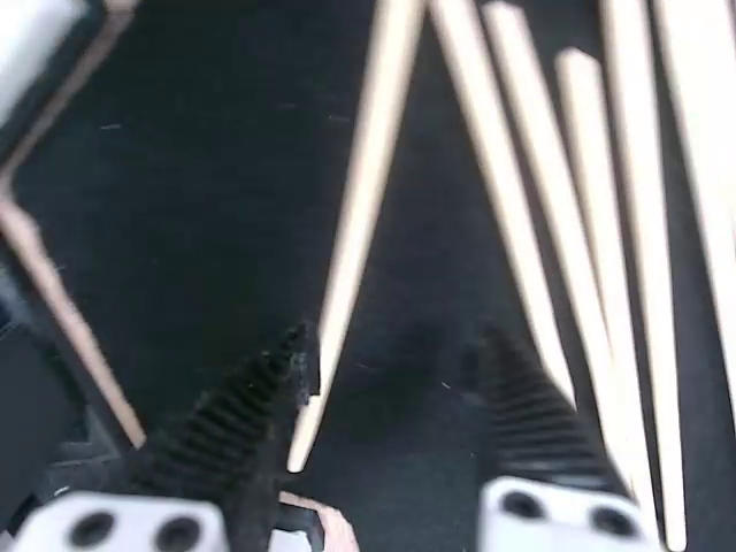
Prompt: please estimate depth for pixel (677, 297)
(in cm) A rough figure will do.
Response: around 14 cm

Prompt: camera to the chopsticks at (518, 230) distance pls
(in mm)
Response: around 129 mm

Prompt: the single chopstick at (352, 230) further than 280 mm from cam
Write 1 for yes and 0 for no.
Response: 0

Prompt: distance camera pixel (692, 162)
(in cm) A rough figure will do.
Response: around 12 cm

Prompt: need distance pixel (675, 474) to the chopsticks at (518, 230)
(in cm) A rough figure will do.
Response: around 10 cm

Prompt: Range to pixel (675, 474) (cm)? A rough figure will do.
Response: around 16 cm

